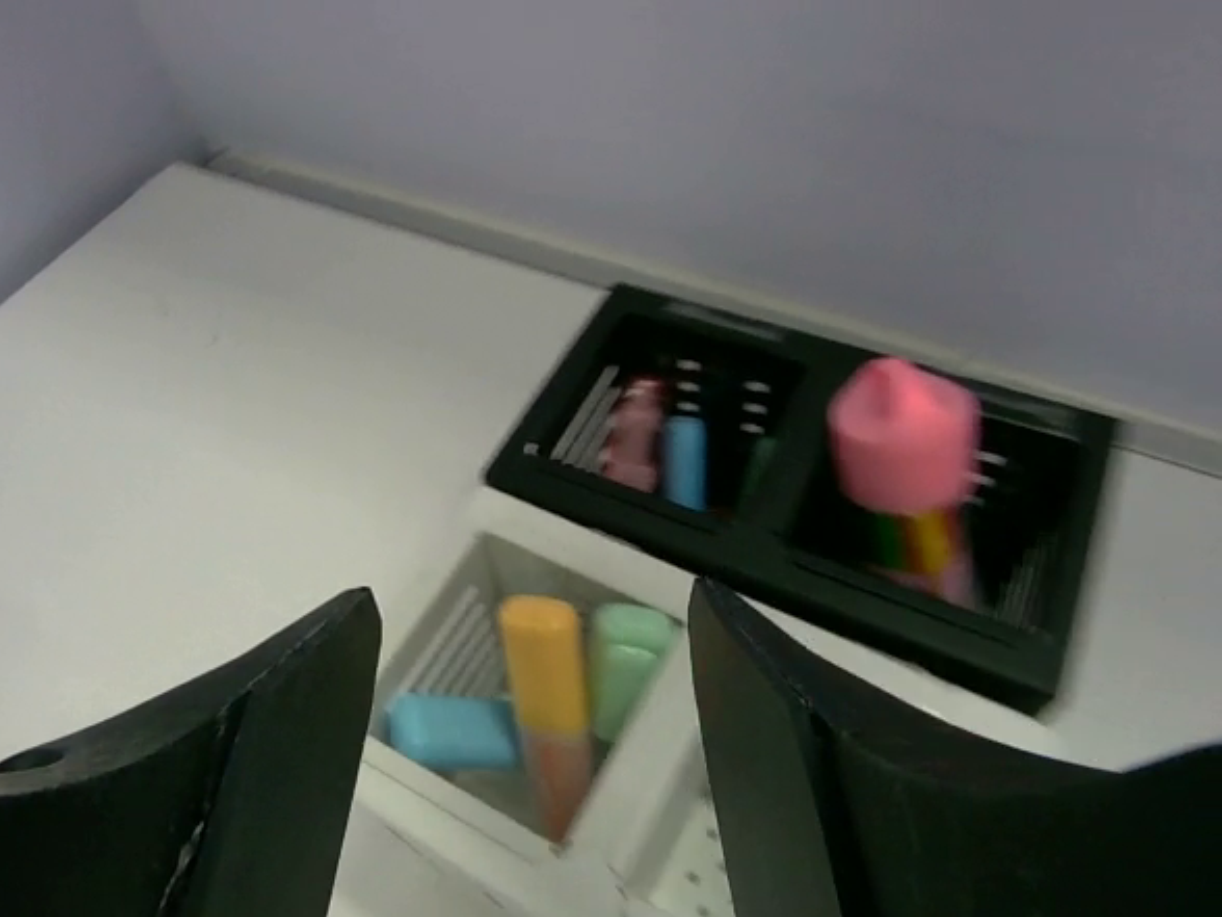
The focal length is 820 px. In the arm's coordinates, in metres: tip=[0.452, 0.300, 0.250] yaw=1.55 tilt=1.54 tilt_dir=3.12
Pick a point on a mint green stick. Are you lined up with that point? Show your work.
Mint green stick: at (624, 656)
Spot straight below the gripper: (582, 778)
Gap right in the image: about 0.013 m
Gap up in the image: about 0.035 m
Image right, in the arm's axes = (cos(yaw), sin(yaw)) = (cos(1.55), sin(1.55)) = (0.021, 1.000)
Image up, in the arm's axes = (-sin(yaw), cos(yaw)) = (-1.000, 0.021)
Move = gap right * image right + gap up * image up = 0.013 * (0.021, 1.000) + 0.035 * (-1.000, 0.021) = (-0.035, 0.014) m
Target = tip + move = (0.452, 0.300) + (-0.035, 0.014) = (0.417, 0.314) m
Distance to move = sqrt((-0.035)^2 + 0.014^2) = 0.038 m
Lined up (within 0.02 m)? 0.038 >= 0.02, so no
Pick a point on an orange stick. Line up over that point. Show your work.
Orange stick: at (551, 676)
Spot straight below the gripper: (582, 778)
Gap right in the image: about -0.009 m
Gap up in the image: about 0.030 m
Image right, in the arm's axes = (cos(yaw), sin(yaw)) = (cos(1.55), sin(1.55)) = (0.021, 1.000)
Image up, in the arm's axes = (-sin(yaw), cos(yaw)) = (-1.000, 0.021)
Move = gap right * image right + gap up * image up = -0.009 * (0.021, 1.000) + 0.030 * (-1.000, 0.021) = (-0.030, -0.008) m
Target = tip + move = (0.452, 0.300) + (-0.030, -0.008) = (0.422, 0.292) m
Distance to move = sqrt((-0.030)^2 + (-0.008)^2) = 0.031 m
Lined up to begin with (within 0.02 m)? 0.031 >= 0.02, so no
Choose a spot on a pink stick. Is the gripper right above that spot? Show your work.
Pink stick: at (630, 429)
Spot straight below the gripper: (582, 778)
Gap right in the image: about 0.020 m
Gap up in the image: about 0.155 m
Image right, in the arm's axes = (cos(yaw), sin(yaw)) = (cos(1.55), sin(1.55)) = (0.021, 1.000)
Image up, in the arm's axes = (-sin(yaw), cos(yaw)) = (-1.000, 0.021)
Move = gap right * image right + gap up * image up = 0.020 * (0.021, 1.000) + 0.155 * (-1.000, 0.021) = (-0.155, 0.023) m
Target = tip + move = (0.452, 0.300) + (-0.155, 0.023) = (0.297, 0.323) m
Distance to move = sqrt((-0.155)^2 + 0.023^2) = 0.157 m
Lined up (within 0.02 m)? 0.157 >= 0.02, so no
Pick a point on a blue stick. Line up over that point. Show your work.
Blue stick: at (682, 462)
Spot straight below the gripper: (582, 778)
Gap right in the image: about 0.040 m
Gap up in the image: about 0.140 m
Image right, in the arm's axes = (cos(yaw), sin(yaw)) = (cos(1.55), sin(1.55)) = (0.021, 1.000)
Image up, in the arm's axes = (-sin(yaw), cos(yaw)) = (-1.000, 0.021)
Move = gap right * image right + gap up * image up = 0.040 * (0.021, 1.000) + 0.140 * (-1.000, 0.021) = (-0.139, 0.043) m
Target = tip + move = (0.452, 0.300) + (-0.139, 0.043) = (0.313, 0.343) m
Distance to move = sqrt((-0.139)^2 + 0.043^2) = 0.145 m
Lined up to begin with (within 0.02 m)? 0.145 >= 0.02, so no
